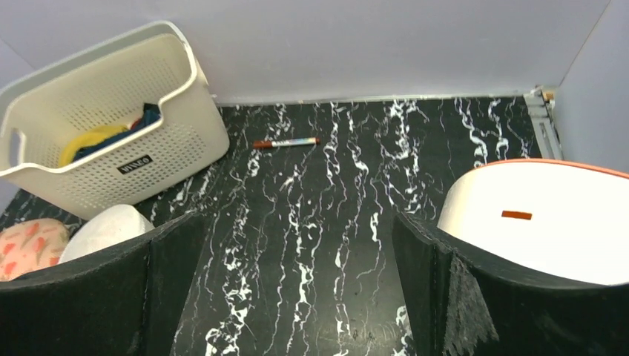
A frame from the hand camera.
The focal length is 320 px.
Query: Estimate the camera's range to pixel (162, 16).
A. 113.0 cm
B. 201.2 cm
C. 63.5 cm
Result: C.
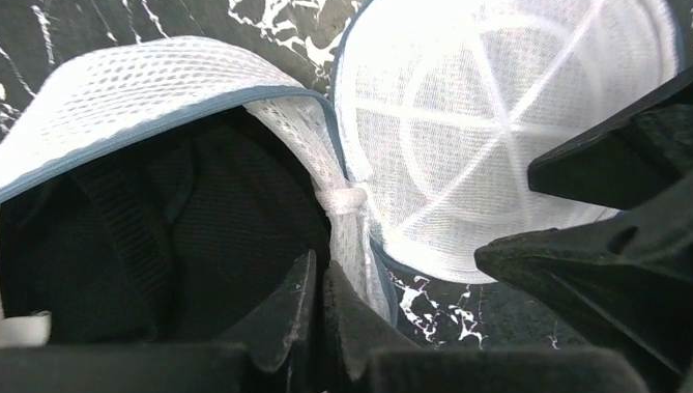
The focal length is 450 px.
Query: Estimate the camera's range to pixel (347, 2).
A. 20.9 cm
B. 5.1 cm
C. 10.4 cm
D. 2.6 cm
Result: A.
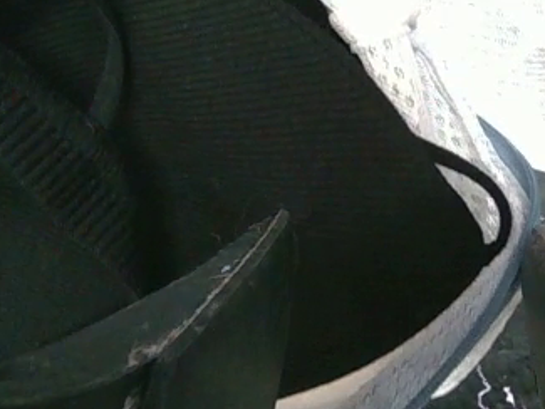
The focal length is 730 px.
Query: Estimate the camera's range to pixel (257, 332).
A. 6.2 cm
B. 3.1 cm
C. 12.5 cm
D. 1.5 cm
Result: C.
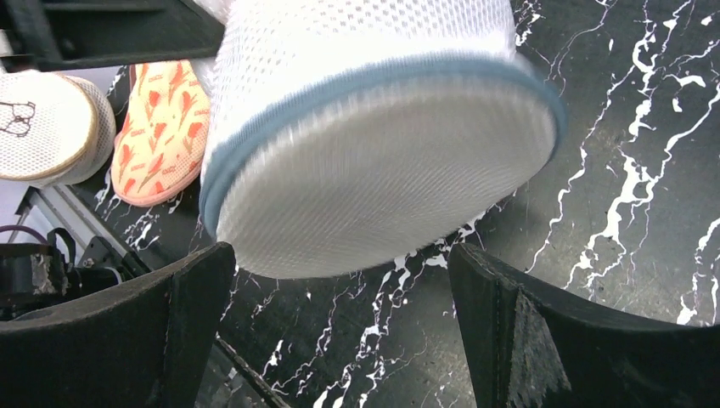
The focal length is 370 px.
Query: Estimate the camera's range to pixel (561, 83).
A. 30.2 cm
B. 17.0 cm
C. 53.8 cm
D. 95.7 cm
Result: A.
